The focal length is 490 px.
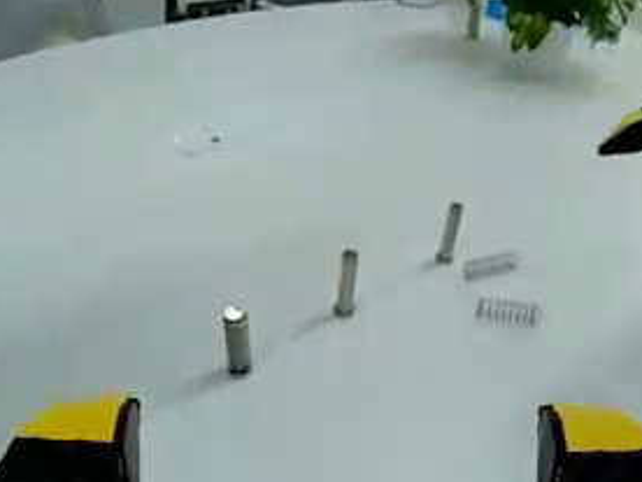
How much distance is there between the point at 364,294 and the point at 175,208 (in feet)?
0.680

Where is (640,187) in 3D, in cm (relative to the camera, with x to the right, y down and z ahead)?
(42.0, -6.0, 54.9)

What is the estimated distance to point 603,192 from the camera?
0.536m

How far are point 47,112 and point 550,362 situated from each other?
0.713 m

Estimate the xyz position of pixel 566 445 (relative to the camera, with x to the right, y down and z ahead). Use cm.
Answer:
(4.8, 4.2, 8.4)

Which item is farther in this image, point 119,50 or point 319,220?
point 119,50

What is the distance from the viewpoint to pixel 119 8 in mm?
2522

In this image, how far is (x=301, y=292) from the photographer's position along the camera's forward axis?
393 mm

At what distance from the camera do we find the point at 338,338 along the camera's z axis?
357mm

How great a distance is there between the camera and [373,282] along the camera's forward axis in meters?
0.406

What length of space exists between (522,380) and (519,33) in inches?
26.97

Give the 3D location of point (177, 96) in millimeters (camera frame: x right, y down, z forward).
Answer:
(-216, -210, 691)

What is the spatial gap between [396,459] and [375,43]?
2.871 feet

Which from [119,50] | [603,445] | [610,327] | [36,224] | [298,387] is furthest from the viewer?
[119,50]

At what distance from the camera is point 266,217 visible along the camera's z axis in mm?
468

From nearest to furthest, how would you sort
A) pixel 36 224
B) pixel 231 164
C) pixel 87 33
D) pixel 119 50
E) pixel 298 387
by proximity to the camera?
pixel 298 387 < pixel 36 224 < pixel 231 164 < pixel 119 50 < pixel 87 33

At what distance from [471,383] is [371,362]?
0.237ft

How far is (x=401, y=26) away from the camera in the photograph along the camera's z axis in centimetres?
109.9

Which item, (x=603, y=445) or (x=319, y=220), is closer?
(x=603, y=445)

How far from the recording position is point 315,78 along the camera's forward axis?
0.777m

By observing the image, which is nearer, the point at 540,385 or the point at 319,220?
the point at 540,385

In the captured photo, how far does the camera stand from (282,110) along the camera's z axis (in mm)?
666

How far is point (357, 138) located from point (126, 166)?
0.283 meters
